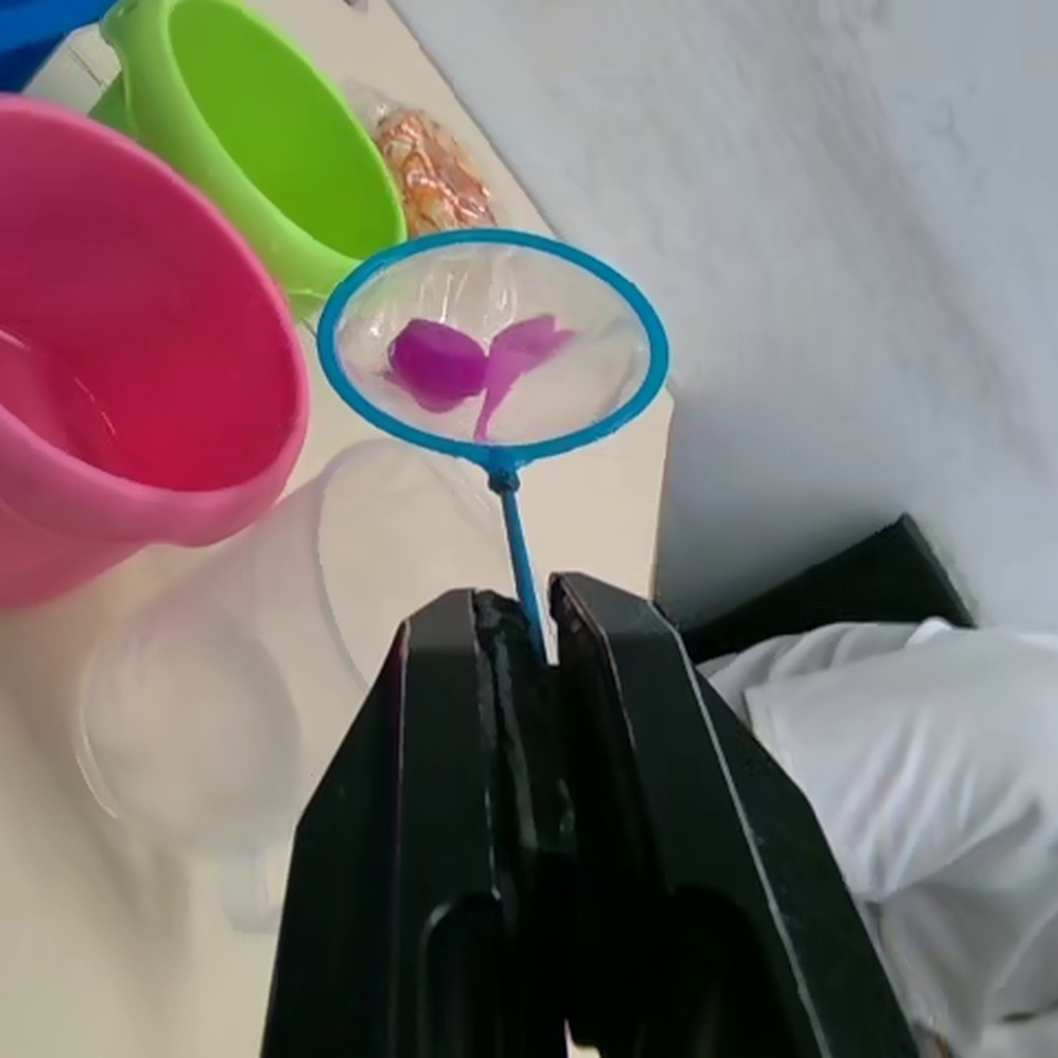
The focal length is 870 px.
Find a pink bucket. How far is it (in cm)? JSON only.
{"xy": [54, 375], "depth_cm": 26.3}
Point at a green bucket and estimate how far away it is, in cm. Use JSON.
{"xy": [314, 170], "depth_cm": 33.2}
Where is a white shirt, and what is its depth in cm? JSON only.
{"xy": [975, 770], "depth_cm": 77.6}
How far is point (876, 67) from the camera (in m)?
0.67
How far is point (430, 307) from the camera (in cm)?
19.6
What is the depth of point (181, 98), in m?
0.25
